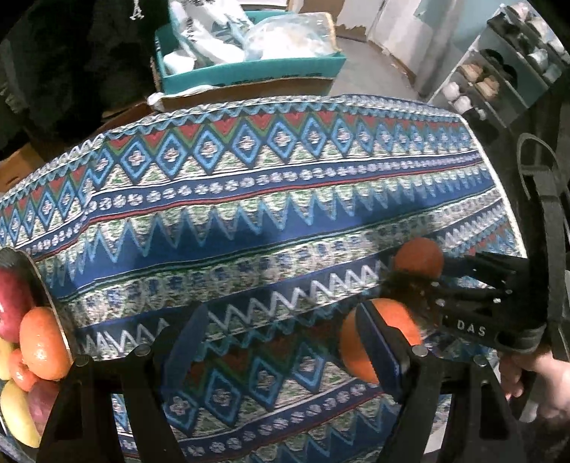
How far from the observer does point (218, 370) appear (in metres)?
0.14

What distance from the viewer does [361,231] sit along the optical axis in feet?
0.72

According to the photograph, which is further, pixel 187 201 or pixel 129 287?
pixel 187 201

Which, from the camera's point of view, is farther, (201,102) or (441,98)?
(441,98)

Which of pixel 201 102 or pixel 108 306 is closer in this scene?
pixel 108 306

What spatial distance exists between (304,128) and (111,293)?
23.3 cm

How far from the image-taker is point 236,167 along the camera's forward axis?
0.682 ft

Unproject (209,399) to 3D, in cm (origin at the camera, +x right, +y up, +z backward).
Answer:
(-5.3, -11.8, -12.6)

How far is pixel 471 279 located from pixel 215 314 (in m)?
0.30

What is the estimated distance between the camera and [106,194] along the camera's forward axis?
0.492ft

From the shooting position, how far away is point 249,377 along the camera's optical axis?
14.5 cm

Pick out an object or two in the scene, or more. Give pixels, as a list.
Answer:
- dark bowl [36,273]
- round orange fruit [42,341]

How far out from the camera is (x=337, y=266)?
0.655ft

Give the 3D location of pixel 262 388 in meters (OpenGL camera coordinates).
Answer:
(-0.016, -0.118, -0.145)

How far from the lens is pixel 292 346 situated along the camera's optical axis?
0.544 feet

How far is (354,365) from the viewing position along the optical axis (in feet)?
0.45

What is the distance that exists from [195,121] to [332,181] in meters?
0.15

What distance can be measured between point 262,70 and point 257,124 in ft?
0.65
